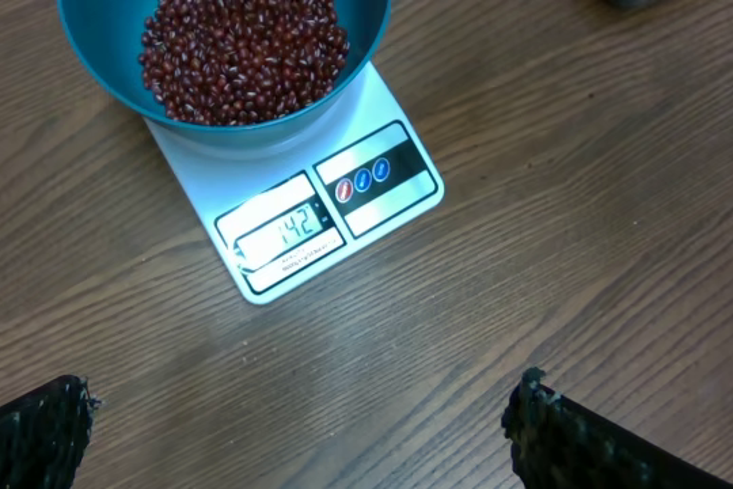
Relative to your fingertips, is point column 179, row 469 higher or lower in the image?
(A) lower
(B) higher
A
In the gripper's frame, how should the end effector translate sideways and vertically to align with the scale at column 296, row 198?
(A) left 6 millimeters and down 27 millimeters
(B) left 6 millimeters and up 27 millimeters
A
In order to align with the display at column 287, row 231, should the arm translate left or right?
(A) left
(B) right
A
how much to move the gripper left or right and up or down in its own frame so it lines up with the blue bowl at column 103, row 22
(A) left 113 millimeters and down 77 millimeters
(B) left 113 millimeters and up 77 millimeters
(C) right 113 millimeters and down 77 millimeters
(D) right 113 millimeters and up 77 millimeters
B
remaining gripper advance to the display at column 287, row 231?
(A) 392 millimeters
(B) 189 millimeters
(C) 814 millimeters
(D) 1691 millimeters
B
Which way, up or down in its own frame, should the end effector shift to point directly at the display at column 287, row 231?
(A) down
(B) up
A
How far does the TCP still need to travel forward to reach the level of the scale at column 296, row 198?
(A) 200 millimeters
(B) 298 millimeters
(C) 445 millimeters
A
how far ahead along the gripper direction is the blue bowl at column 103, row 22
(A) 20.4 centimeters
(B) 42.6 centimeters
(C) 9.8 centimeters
A
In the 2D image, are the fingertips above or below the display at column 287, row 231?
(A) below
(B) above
A
